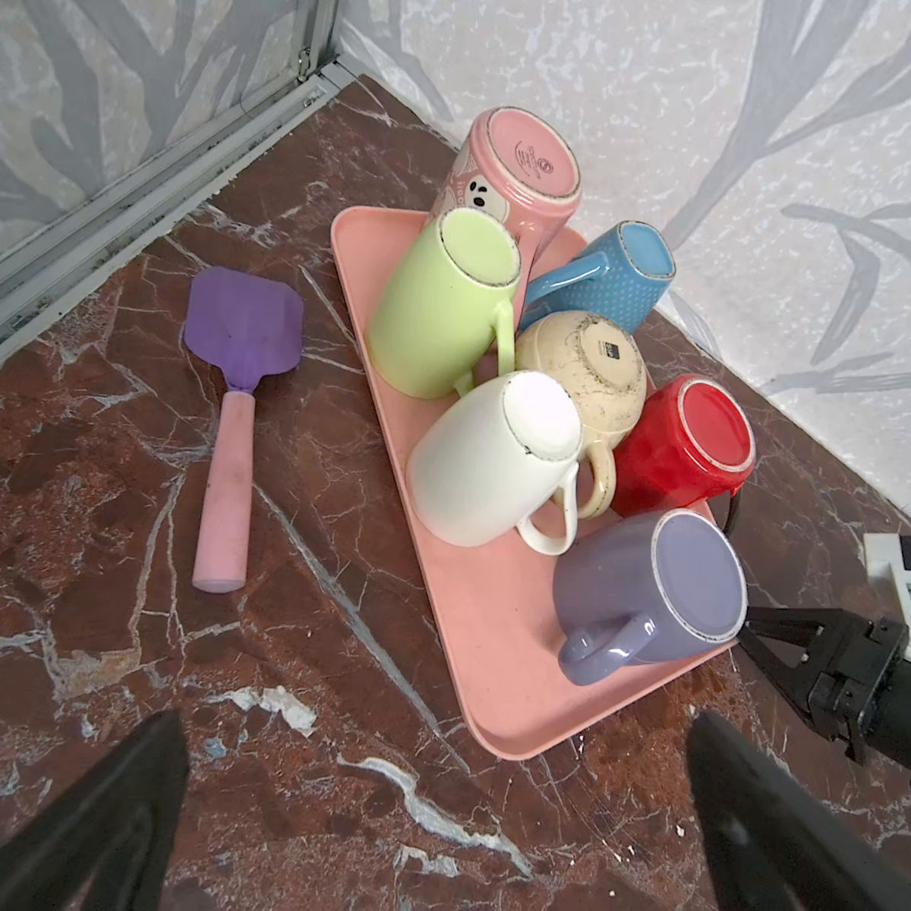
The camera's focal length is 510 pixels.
Input: Measured side to side, is the green mug seen at (446, 308) larger than 12 centimeters? (Y/N)
Output: N
Input: Determine the distance from the blue mug seen at (613, 282) to the white mug seen at (492, 460). Use cm. Leave out the unit.
Output: 18.4
Input: Please report the distance between the lens and the green mug seen at (446, 308). Use cm. Leave out the unit.
Output: 30.5
Input: Is the white mug seen at (492, 460) farther from the camera than the pink ghost mug seen at (512, 175), or is it the other way around?
Output: pink ghost mug
